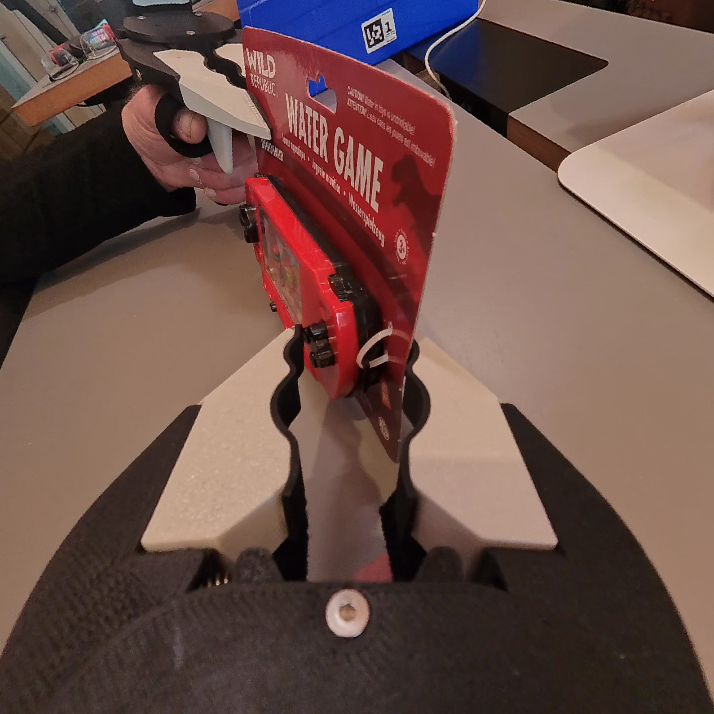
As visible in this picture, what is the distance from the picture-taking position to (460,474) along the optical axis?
2.91 inches

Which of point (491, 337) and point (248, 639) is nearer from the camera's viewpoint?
point (248, 639)

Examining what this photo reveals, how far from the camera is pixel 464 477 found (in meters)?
0.073

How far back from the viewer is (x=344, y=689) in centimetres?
4.2

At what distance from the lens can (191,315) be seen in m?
0.300

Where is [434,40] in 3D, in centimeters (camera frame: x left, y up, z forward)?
(-9.8, 39.9, 46.7)

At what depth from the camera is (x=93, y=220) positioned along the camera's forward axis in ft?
1.188

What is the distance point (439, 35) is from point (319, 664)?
2.062 ft

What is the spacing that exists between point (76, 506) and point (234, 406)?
0.213 metres

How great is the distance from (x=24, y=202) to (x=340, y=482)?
1.318 feet

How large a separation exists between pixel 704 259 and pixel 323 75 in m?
0.204

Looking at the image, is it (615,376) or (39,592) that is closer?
(39,592)

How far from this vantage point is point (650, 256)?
0.664 ft

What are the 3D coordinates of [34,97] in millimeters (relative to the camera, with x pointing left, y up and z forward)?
(547, 438, 616)

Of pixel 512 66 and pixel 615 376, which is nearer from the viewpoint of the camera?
pixel 615 376

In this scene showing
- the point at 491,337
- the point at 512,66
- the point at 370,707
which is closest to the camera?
the point at 370,707

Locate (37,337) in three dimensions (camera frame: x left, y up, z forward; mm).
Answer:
(316, 19, 354)

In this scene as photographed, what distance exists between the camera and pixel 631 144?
0.824 feet

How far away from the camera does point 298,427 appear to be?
0.683 ft

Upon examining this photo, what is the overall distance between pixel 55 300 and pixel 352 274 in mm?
404

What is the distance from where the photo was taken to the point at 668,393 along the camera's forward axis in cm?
16.1

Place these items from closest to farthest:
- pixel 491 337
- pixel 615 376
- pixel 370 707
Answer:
1. pixel 370 707
2. pixel 615 376
3. pixel 491 337

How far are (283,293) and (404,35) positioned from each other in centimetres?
47.0
